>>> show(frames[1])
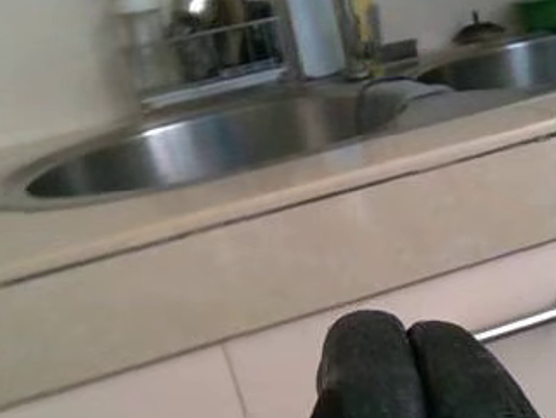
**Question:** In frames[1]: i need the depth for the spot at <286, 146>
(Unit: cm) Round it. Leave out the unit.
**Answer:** 84

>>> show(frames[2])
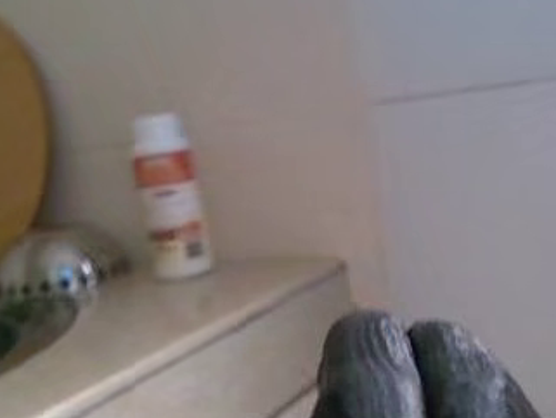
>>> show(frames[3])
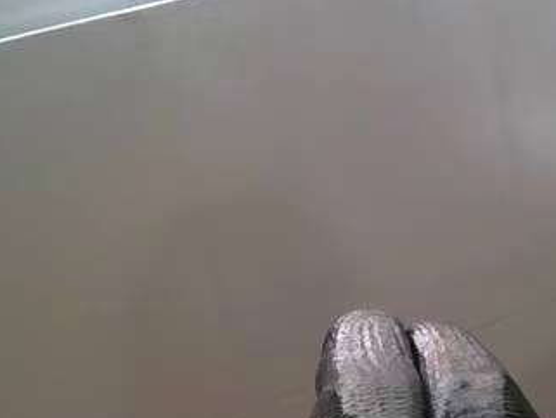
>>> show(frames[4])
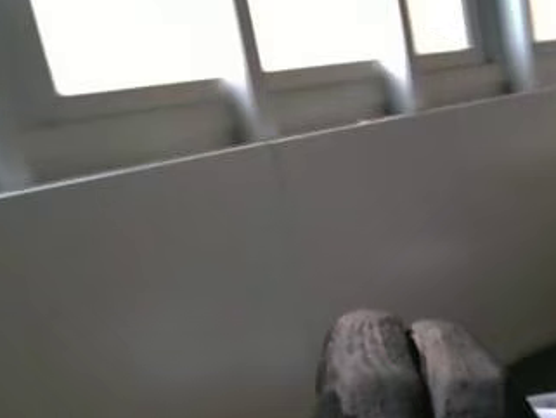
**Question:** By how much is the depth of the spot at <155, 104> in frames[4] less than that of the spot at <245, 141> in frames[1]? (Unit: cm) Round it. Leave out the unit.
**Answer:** 31

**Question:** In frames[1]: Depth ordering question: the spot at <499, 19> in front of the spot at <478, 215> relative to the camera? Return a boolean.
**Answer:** false

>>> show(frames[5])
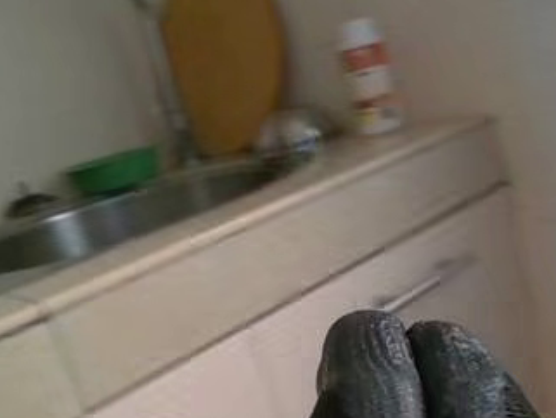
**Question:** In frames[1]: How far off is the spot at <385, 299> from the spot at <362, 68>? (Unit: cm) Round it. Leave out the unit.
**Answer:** 47

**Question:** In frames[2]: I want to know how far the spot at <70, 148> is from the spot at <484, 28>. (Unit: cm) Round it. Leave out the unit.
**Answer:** 41

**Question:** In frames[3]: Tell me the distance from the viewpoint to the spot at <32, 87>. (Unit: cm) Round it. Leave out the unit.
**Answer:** 35

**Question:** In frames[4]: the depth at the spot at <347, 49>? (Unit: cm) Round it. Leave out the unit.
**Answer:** 66

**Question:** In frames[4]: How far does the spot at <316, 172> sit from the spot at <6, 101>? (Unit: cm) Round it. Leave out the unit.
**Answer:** 20

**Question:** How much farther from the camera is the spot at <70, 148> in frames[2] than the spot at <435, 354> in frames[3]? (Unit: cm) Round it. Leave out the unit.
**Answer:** 62

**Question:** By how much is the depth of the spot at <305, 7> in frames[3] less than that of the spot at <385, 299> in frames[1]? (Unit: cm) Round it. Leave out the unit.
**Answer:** 7

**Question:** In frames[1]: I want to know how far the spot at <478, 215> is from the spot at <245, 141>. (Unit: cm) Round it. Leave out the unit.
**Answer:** 46

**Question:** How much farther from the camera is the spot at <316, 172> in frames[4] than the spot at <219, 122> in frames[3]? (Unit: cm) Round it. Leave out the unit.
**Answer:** 14

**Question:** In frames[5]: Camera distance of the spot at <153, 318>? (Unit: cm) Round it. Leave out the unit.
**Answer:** 50

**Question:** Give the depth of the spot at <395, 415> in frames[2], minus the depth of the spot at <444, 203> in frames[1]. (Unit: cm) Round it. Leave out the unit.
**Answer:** -36

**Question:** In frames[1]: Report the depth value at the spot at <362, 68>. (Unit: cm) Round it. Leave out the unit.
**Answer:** 85

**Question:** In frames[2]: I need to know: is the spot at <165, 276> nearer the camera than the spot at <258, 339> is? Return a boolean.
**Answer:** false

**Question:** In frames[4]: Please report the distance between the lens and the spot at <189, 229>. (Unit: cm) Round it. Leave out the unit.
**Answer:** 45

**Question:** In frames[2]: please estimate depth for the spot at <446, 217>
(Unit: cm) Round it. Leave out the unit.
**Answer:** 49

